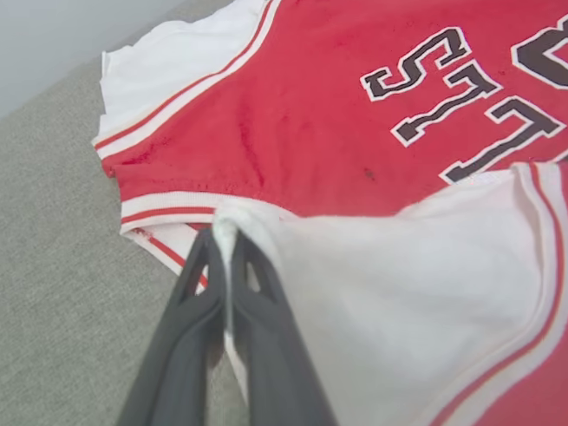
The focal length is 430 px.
> What's the distance from my viewpoint to pixel (x=29, y=384) in meters?
0.194 metres
> distance from camera to pixel (x=528, y=157) in meters?
0.206 metres
> Say the depth of pixel (x=65, y=271). (Unit: meters)
0.225 metres
> What depth would a depth sensor at the camera report for pixel (x=63, y=254) in meters?
0.231 metres
> Which one is closer up, pixel (x=107, y=235) or pixel (x=447, y=352)?
pixel (x=447, y=352)
> Measure pixel (x=447, y=352) to pixel (x=528, y=157), straight line. (Unit: meters)
0.103 metres
